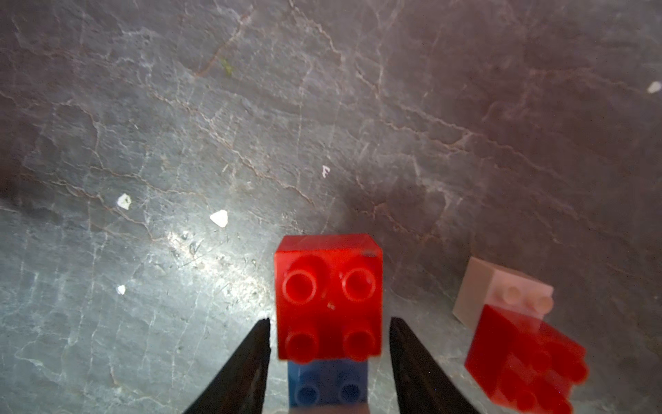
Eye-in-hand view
Relative to the jaws, the side-to-side position of the white brick located at (497, 287) is 3.2 in to the right.
Among the red brick located at (328, 297) and the blue brick located at (328, 383), the end effector's fingertips are closer to the blue brick.
In the gripper frame, the vertical correction needed to align with the white brick located at (497, 287) is 0.2 in up.
